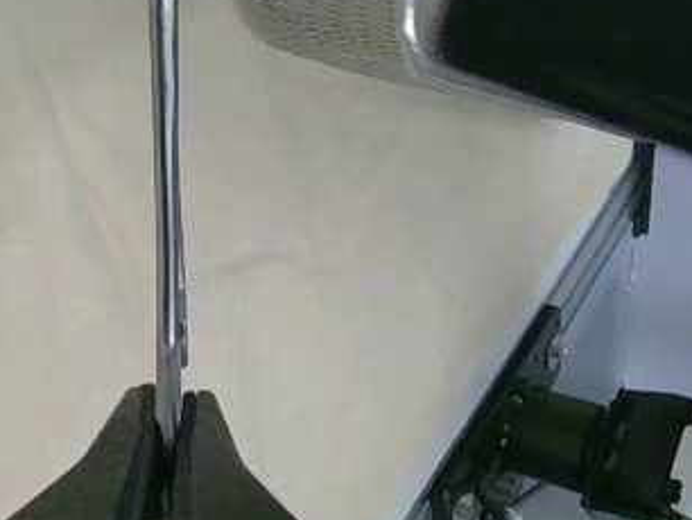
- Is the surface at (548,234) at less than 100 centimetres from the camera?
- Yes.
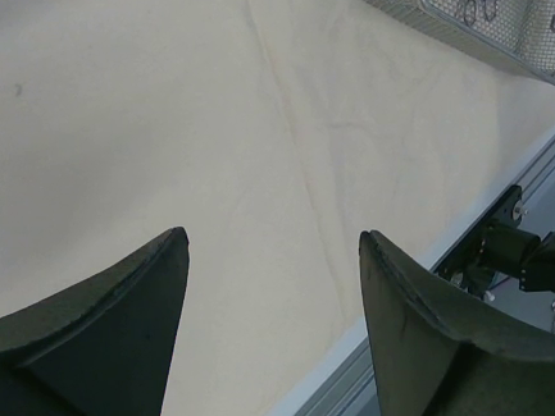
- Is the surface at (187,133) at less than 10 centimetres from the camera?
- No.
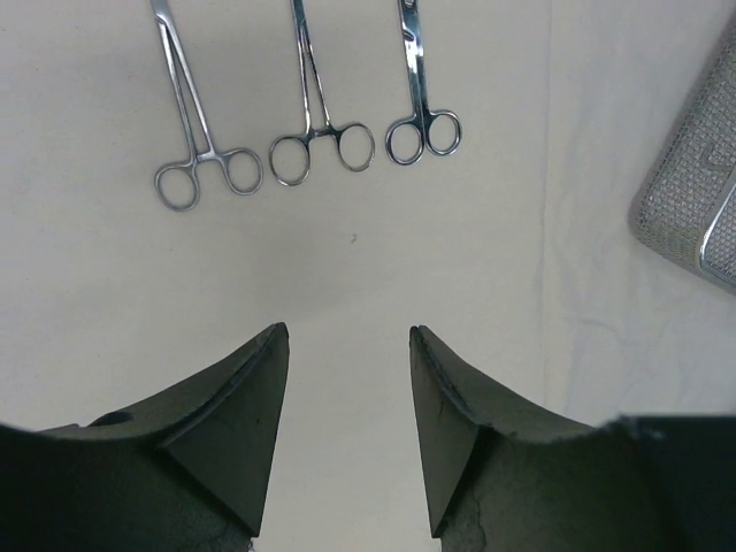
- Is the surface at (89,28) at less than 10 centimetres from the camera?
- No.
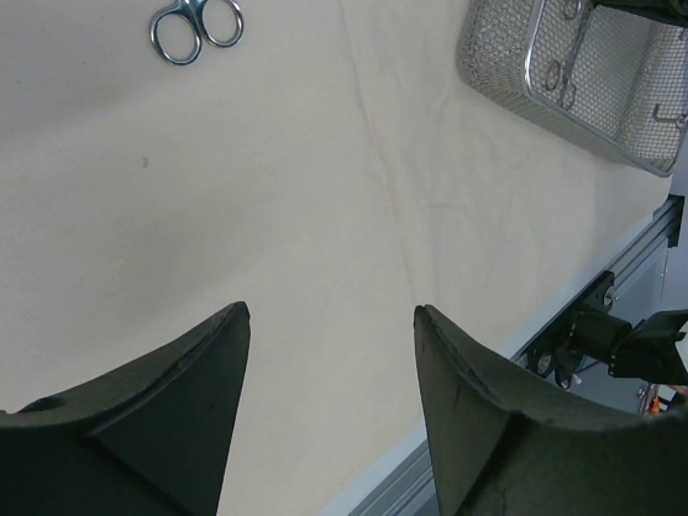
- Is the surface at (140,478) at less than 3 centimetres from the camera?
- No.
